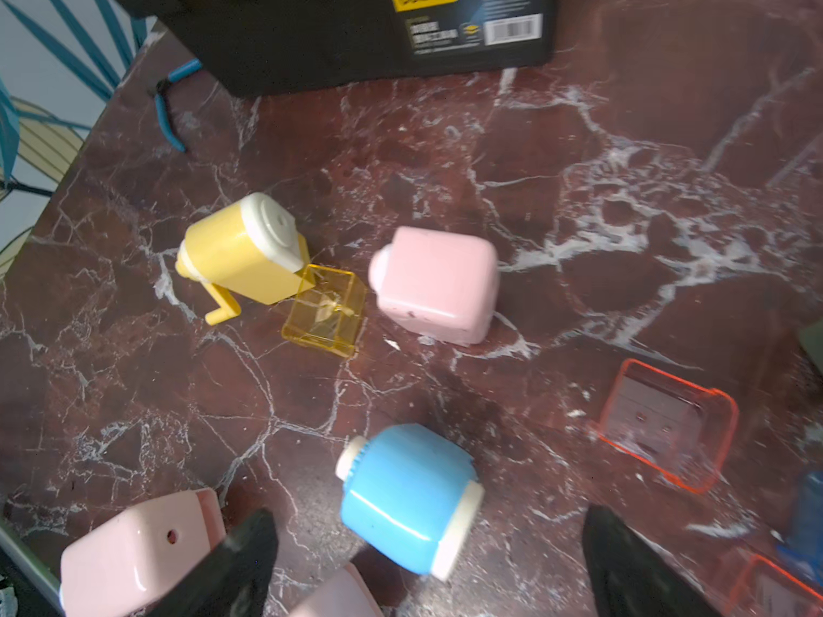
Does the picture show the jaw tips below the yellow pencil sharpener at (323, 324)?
yes
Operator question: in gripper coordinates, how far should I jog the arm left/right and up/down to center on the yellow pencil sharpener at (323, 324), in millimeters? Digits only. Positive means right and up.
[-92, -56]
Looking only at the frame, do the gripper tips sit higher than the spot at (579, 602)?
yes
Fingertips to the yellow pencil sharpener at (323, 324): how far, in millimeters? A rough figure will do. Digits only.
239
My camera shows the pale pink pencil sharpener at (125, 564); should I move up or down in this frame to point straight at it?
down
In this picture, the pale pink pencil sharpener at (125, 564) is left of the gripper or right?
left
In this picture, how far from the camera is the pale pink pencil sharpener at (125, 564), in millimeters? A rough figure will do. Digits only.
217
